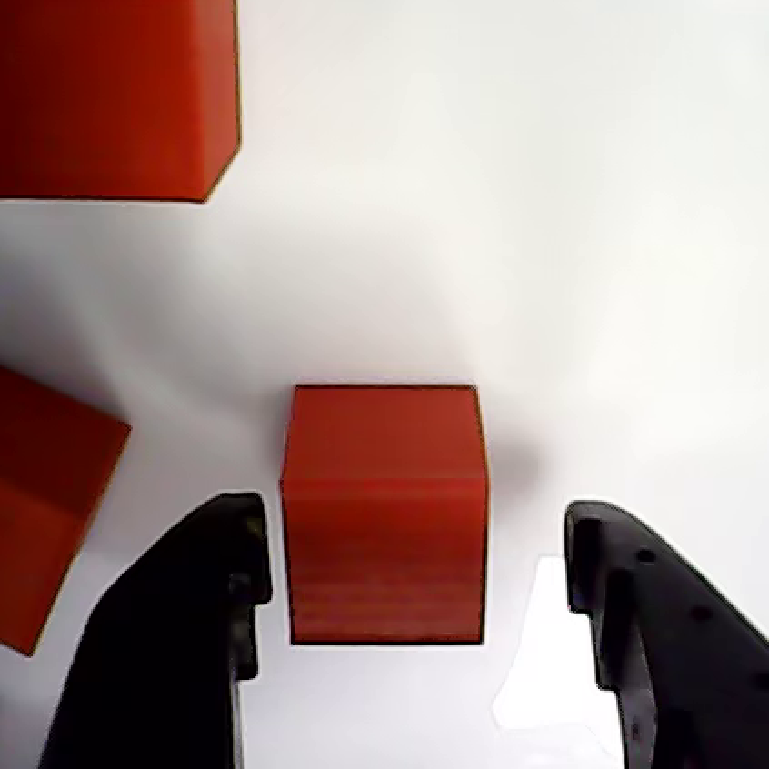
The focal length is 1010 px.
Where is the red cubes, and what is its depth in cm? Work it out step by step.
Location: (384, 511)
Edge pixels: (284, 515), (488, 515)
Apparent size = 488 − 284 = 204 px
True size ≈ 1.9 cm
Depth = focal length × true size / apparent size = 1010 × 1.9 / 204 = 9.4 cm
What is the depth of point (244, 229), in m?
0.10
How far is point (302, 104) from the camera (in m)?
0.10
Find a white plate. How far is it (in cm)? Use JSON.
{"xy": [635, 171], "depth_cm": 9.8}
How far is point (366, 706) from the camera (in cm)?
12.5
